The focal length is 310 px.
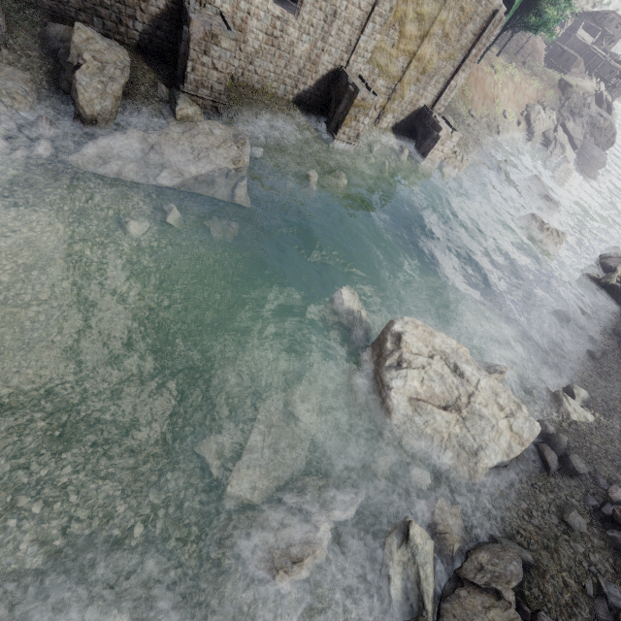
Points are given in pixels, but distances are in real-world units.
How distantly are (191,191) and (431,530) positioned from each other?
16.2 m

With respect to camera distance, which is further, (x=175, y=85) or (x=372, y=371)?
(x=175, y=85)

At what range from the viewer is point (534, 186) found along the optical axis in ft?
115

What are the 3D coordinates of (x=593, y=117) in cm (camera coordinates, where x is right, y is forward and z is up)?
(5264, 5778, 3584)

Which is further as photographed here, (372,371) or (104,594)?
(372,371)

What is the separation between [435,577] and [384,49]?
27.7 metres

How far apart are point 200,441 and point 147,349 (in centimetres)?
361

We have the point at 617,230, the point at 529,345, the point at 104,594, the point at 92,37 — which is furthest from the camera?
the point at 617,230

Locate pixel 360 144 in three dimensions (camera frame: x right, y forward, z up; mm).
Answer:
(3603, 22391, 12000)

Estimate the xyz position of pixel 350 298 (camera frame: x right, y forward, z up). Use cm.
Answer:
(181, 1398, 55)

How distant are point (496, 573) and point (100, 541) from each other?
10547 millimetres

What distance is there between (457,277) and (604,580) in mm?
15992

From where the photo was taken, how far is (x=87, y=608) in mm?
6723

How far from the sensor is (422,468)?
1112cm

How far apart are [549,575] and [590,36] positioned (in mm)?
121819

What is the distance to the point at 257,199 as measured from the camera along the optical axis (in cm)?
1642

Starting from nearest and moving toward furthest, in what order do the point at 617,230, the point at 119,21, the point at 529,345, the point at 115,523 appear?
the point at 115,523 → the point at 119,21 → the point at 529,345 → the point at 617,230

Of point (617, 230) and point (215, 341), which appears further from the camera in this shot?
point (617, 230)

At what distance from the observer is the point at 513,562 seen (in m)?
9.02

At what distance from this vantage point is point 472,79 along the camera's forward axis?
1483 inches

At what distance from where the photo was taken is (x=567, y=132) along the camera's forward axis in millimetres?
51906

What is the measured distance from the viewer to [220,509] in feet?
28.9

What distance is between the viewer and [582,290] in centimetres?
2598
